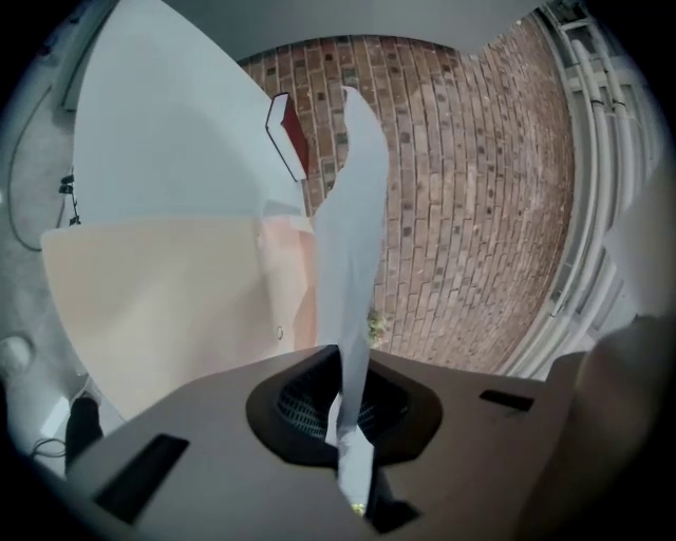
Say the depth of point column 251, row 354.
23.2 cm
Depth of point column 397, row 257 from the viewer?
71.2 cm
Between point column 444, row 225 and point column 200, row 218, what's closest to the camera?
point column 200, row 218
Not the pixel distance, the real one: how far is point column 457, row 173 from point column 251, row 354?
90.8 cm
